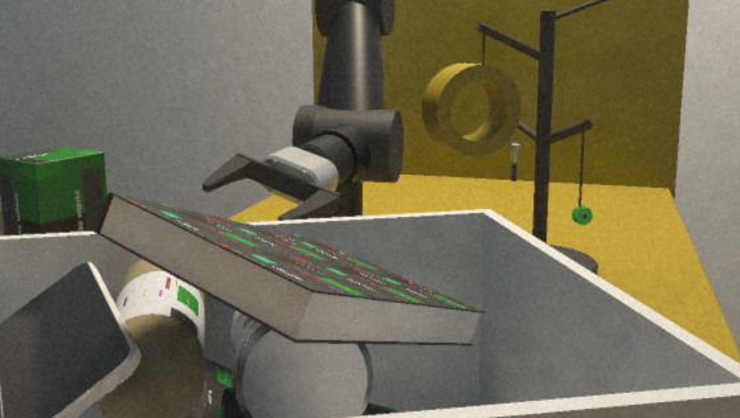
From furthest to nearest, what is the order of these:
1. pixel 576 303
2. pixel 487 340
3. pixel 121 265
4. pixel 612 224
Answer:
pixel 612 224 → pixel 487 340 → pixel 121 265 → pixel 576 303

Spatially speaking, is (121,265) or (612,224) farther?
(612,224)

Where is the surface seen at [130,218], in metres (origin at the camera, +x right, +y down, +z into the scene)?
(-0.119, 0.005, 0.352)

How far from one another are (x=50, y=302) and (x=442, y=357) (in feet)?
1.016

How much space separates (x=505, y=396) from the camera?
562mm

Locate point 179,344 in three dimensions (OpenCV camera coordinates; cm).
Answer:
(-10.2, 7.3, 38.5)

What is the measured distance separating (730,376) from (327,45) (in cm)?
74.1

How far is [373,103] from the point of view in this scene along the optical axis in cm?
87.5

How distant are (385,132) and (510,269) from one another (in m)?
0.327

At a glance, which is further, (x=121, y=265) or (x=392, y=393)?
(x=392, y=393)

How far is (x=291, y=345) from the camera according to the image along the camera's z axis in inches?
15.00

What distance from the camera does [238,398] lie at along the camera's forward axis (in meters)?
0.381

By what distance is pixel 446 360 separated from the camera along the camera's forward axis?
0.603 meters

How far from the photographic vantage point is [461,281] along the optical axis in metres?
0.589

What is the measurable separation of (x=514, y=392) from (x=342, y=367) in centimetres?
20.2

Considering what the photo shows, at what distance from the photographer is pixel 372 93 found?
883 mm

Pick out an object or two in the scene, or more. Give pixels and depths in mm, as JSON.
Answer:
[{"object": "bottle", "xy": [164, 353], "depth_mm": 374}, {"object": "phone", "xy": [60, 357], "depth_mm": 376}, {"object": "book", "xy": [286, 278], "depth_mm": 300}]

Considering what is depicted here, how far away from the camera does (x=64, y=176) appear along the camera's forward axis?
68.4cm
